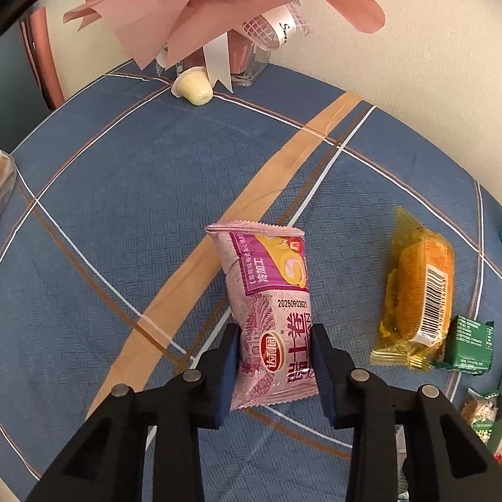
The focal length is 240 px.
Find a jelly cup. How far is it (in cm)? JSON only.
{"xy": [194, 88], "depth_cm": 19.7}
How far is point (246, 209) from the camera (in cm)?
17.2
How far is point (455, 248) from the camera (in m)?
0.191
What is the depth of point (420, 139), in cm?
25.6
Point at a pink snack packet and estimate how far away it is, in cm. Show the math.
Pixel: (270, 274)
Edges: (233, 315), (310, 305)
Apparent size = √((310 - 233)² + (315 - 305)²) = 78 px
True size ≈ 3.9 cm
Depth = focal length × true size / apparent size = 240 × 3.9 / 78 = 12.0 cm
